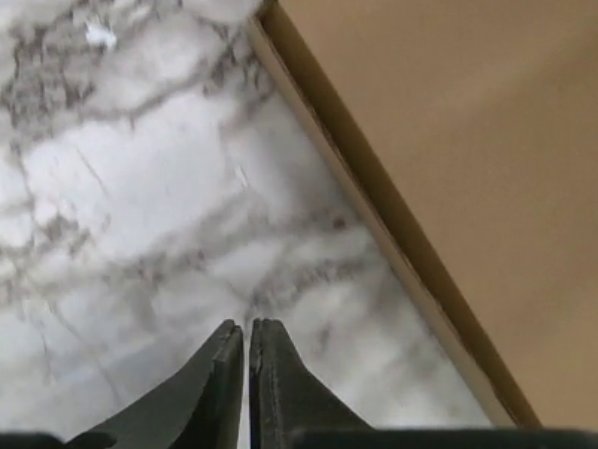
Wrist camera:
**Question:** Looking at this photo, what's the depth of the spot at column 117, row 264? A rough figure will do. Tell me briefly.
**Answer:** 170 millimeters or so.

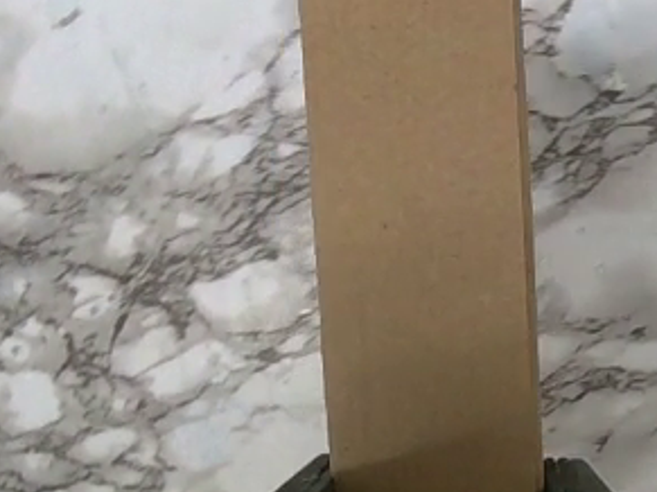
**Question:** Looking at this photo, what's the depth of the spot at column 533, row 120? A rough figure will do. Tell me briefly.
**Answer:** 268 millimeters or so.

